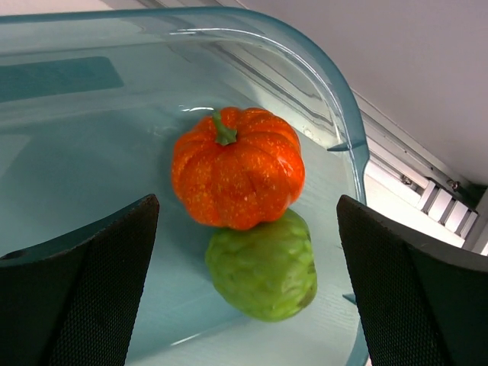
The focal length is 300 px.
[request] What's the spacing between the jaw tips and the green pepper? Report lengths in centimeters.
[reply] 3.8
